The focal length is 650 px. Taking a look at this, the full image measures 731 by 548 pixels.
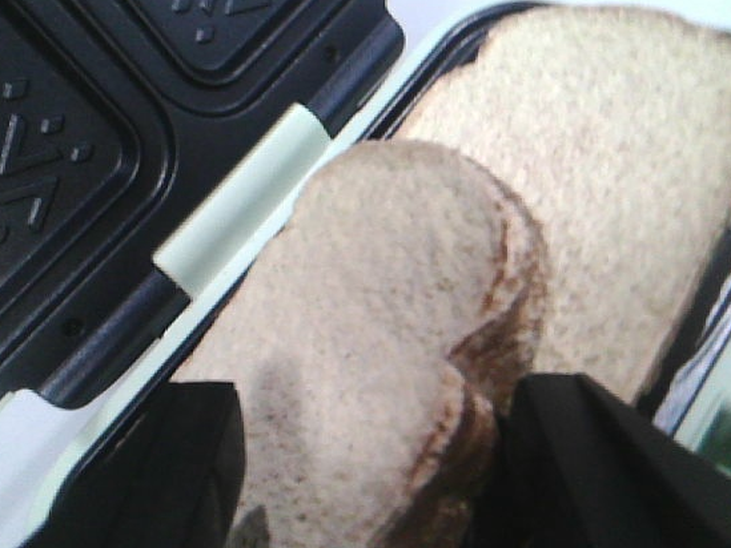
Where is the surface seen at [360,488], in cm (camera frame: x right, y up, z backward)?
(-0.1, -4.4, -13.6)

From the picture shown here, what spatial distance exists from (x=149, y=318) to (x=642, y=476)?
0.171 meters

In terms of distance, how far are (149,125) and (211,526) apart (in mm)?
150

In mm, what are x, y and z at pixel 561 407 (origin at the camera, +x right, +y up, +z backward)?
(31, -21, -104)

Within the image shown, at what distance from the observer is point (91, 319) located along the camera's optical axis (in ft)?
0.687

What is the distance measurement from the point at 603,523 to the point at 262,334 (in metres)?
0.102

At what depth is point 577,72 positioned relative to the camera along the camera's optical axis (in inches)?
7.99

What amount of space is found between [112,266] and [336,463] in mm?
110

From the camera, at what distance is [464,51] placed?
0.245 metres

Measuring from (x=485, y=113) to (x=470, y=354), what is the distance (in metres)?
0.099

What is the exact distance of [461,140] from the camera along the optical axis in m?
0.206

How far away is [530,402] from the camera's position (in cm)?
10.8

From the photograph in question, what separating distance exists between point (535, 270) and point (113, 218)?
0.439ft

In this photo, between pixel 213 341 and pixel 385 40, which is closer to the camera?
pixel 213 341

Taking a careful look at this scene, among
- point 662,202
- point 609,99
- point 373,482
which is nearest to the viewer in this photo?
point 373,482

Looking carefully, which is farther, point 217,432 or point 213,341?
point 213,341

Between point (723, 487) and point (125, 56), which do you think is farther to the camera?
point (125, 56)

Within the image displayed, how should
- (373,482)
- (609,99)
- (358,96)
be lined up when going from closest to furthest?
(373,482), (609,99), (358,96)

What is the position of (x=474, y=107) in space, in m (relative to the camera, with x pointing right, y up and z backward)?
(0.035, 0.054, -0.211)

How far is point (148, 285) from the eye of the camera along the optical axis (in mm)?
217

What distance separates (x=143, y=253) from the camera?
0.214 m

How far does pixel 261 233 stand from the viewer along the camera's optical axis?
0.232 m

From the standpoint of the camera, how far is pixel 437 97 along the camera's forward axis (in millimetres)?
220
